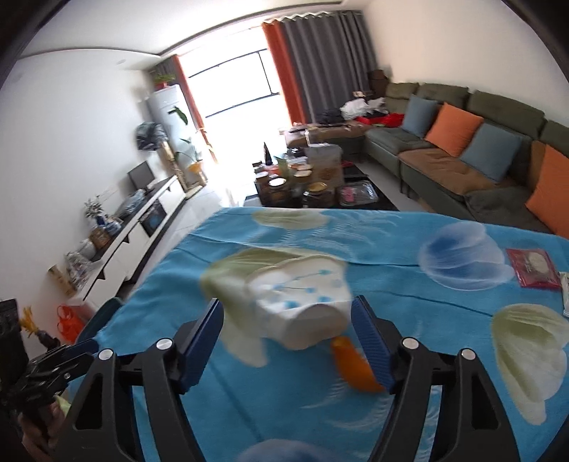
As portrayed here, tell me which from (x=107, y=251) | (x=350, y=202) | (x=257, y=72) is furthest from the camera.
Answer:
(x=257, y=72)

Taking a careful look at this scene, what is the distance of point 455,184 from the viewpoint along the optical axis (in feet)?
2.752

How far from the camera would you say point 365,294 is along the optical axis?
0.617 ft

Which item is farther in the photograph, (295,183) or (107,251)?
(107,251)

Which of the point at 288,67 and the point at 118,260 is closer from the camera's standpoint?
the point at 118,260

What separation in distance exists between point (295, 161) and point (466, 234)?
3.402 feet

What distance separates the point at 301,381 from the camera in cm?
14.3

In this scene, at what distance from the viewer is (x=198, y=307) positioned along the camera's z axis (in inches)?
8.80

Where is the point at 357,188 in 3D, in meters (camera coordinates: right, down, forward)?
(0.323, -0.263, 0.947)

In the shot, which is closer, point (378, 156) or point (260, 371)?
point (260, 371)

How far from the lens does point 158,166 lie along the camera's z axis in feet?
8.791

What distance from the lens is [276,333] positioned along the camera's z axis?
149 millimetres

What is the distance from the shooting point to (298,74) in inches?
102.40

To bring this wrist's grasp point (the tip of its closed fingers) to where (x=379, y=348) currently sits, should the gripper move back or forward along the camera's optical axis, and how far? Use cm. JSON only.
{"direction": "back", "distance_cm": 5.7}

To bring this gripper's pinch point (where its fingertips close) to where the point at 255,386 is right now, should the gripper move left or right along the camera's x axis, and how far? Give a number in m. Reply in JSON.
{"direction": "left", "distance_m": 0.026}

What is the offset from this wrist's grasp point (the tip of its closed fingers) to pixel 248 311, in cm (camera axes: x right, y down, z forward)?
(-3.9, 2.7, 7.5)

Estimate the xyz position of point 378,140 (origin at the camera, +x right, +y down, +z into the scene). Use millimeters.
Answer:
(805, -922, 1635)

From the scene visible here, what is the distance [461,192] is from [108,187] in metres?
2.953

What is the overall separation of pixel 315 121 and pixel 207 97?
194.9cm

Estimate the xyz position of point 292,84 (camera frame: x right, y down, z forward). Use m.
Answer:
(0.091, -2.495, 2.689)

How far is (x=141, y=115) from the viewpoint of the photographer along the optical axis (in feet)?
7.398

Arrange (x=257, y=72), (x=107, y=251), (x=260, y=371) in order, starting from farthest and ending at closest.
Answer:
(x=257, y=72) → (x=107, y=251) → (x=260, y=371)

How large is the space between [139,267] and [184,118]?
88.99 inches

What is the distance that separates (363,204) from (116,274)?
1.861 metres

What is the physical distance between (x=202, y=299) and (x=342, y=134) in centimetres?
217.1

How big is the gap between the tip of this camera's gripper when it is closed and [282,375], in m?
0.068

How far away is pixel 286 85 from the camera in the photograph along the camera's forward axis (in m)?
2.703
